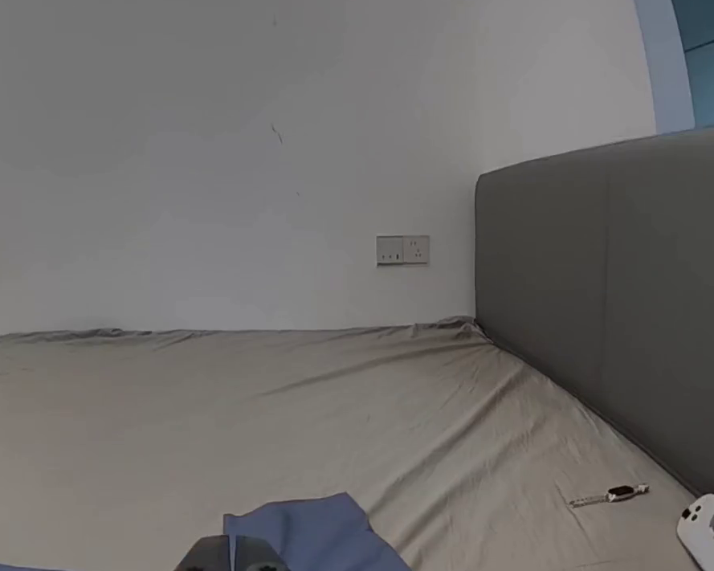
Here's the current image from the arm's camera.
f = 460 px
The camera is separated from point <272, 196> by 1.4 meters.
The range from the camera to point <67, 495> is 0.5 meters.
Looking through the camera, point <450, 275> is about 1.5 meters away.
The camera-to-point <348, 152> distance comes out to 1.5 meters.
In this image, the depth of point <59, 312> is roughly 1.4 meters.
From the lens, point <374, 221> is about 1.5 meters away.
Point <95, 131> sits 1.3 meters from the camera.
